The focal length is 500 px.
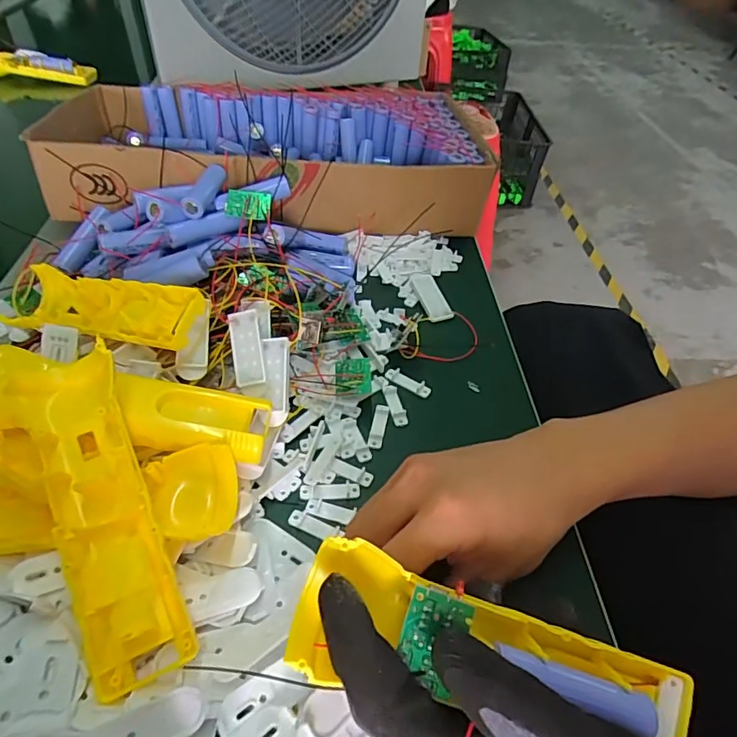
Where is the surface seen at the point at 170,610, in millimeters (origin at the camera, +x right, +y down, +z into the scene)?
(-90, 110, 227)

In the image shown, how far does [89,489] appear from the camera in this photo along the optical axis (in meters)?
0.24

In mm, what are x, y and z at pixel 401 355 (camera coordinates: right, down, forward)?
(25, -10, 388)

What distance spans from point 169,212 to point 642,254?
6.223 feet

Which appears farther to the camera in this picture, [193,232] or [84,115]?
[84,115]

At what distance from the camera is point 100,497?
241 mm

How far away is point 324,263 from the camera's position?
43.1 cm

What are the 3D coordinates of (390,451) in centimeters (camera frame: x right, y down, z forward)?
(1.5, 5.6, 33.9)

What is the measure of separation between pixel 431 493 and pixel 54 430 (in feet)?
0.62

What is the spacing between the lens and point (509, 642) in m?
0.20

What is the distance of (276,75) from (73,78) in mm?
330

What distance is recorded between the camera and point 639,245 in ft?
6.18

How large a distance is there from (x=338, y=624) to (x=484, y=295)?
0.34m

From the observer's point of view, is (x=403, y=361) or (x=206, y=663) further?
(x=403, y=361)

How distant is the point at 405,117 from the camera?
0.55 m

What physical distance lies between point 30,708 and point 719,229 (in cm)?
240.5

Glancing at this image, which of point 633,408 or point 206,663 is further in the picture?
point 633,408

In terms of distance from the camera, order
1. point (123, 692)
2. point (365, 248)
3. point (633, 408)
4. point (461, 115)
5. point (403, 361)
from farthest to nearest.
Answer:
point (461, 115)
point (365, 248)
point (403, 361)
point (633, 408)
point (123, 692)

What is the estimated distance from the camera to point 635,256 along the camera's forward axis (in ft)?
6.01

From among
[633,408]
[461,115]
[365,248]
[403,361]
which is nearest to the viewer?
[633,408]

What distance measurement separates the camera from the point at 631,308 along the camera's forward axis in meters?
1.63

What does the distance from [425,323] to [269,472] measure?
18.9 centimetres

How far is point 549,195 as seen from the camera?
2.08m
